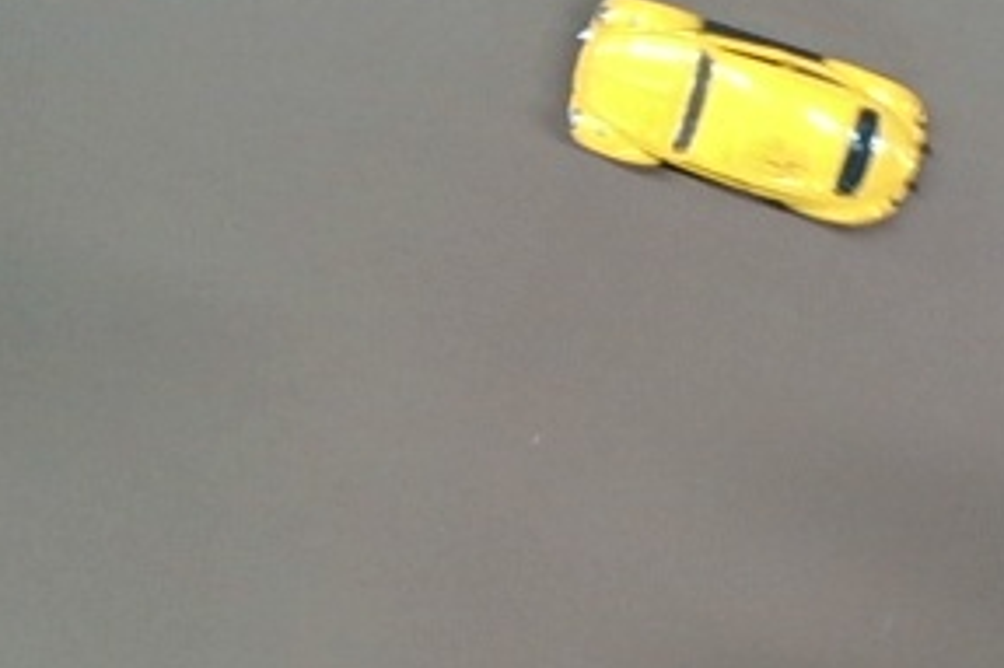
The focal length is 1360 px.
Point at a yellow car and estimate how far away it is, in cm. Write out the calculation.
Location: (816, 134)
Endpoints: (580, 62), (919, 173)
Size in pixels = √((919 - 580)² + (173 - 62)²) = 357 px
True size ≈ 10.5 cm
Depth = focal length · true size / size in pixels = 1360 · 10.5 / 357 = 40.0 cm
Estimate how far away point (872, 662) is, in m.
0.463
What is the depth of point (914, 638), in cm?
46.1
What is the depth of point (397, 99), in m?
0.423
